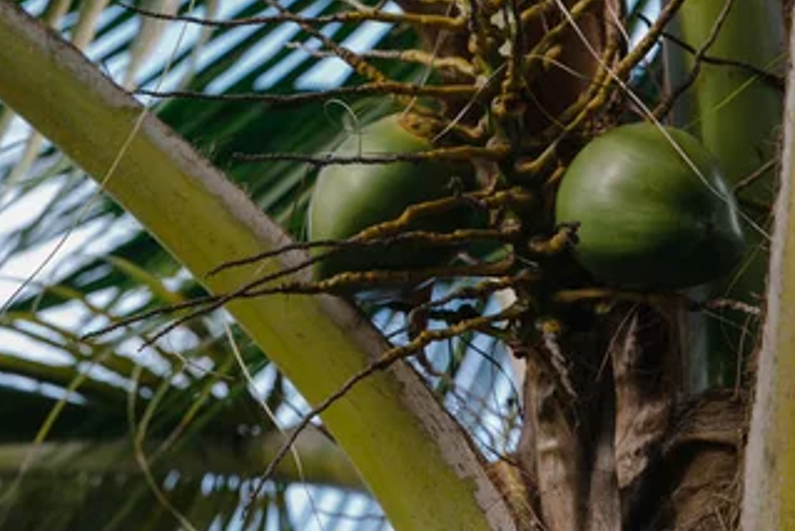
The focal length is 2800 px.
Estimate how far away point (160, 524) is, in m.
4.099
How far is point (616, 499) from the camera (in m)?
2.896
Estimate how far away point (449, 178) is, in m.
2.975
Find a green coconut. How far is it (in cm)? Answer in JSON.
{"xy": [651, 210], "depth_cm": 280.6}
